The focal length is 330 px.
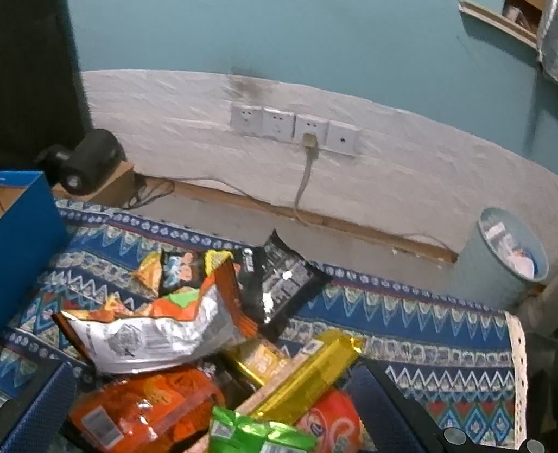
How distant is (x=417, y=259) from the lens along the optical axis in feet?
3.202

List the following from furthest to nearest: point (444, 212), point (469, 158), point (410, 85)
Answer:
1. point (444, 212)
2. point (469, 158)
3. point (410, 85)

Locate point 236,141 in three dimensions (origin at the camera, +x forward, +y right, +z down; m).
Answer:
(0.922, -0.112, -0.241)

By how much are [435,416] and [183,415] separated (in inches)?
10.49

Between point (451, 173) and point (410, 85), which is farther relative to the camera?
point (451, 173)

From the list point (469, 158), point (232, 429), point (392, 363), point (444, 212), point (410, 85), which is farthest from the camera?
point (444, 212)

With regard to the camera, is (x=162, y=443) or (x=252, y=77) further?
(x=252, y=77)

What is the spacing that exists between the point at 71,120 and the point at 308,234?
0.819 meters

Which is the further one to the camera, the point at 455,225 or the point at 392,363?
the point at 455,225

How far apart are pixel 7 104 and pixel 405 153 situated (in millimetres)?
1032

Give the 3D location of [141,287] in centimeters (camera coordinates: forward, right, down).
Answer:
(35.8, -15.7, 6.8)

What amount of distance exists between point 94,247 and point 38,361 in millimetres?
162

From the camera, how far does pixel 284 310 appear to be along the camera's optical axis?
340 mm

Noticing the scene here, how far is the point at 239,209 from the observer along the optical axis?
3.407ft

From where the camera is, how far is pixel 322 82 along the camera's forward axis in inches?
29.90

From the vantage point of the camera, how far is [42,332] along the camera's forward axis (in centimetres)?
27.9

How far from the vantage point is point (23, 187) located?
353 mm

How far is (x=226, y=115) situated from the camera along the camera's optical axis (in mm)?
875

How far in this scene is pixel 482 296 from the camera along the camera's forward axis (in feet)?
2.324

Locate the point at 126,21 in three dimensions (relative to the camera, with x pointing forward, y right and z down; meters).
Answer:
(0.723, -0.373, -0.577)

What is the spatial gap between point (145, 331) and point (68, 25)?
0.995 metres

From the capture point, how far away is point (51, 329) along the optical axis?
0.286 metres

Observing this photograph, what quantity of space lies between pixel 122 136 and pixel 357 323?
0.950m
